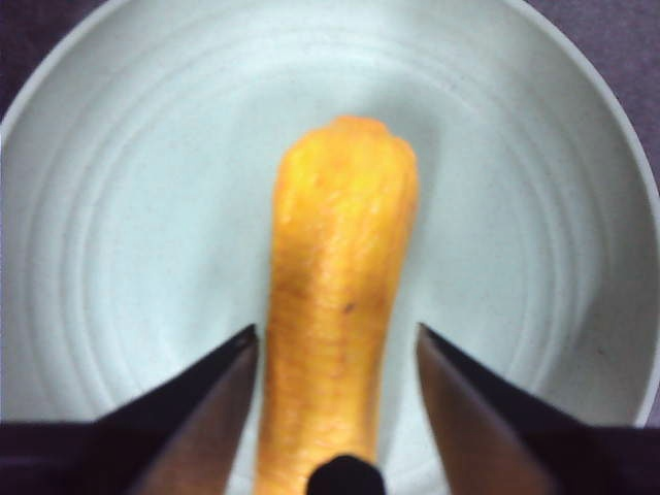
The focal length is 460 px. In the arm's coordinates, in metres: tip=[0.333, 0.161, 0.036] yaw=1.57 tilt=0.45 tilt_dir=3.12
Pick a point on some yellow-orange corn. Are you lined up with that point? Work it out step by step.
Yellow-orange corn: at (340, 279)
Spot straight below the gripper: (337, 335)
Error right in the picture ≈ 0.001 m
Error up in the picture ≈ 0.016 m
Picture right, in the arm's axes = (cos(yaw), sin(yaw)) = (cos(1.57), sin(1.57)) = (0.001, 1.000)
Picture up, in the arm's axes = (-sin(yaw), cos(yaw)) = (-1.000, 0.001)
Move = error right · picture right + error up · picture up = 0.001 · (0.001, 1.000) + 0.016 · (-1.000, 0.001) = (-0.016, 0.001) m
Goal = tip + move = (0.333, 0.161) + (-0.016, 0.001) = (0.317, 0.162) m
Length of the move = √((-0.016)² + 0.001²) = 0.016 m
Lined up (within 0.02 m)? 0.016 < 0.02, so yes
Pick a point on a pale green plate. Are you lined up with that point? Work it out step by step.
Pale green plate: at (135, 206)
Spot straight below the gripper: (337, 335)
Error right in the picture ≈ -0.067 m
Error up in the picture ≈ 0.039 m
Picture right, in the arm's axes = (cos(yaw), sin(yaw)) = (cos(1.57), sin(1.57)) = (0.001, 1.000)
Picture up, in the arm's axes = (-sin(yaw), cos(yaw)) = (-1.000, 0.001)
Move = error right · picture right + error up · picture up = -0.067 · (0.001, 1.000) + 0.039 · (-1.000, 0.001) = (-0.039, -0.067) m
Goal = tip + move = (0.333, 0.161) + (-0.039, -0.067) = (0.294, 0.094) m
Length of the move = √((-0.039)² + (-0.067)²) = 0.078 m
Lined up (within 0.02 m)? 0.078 ≥ 0.02, so no
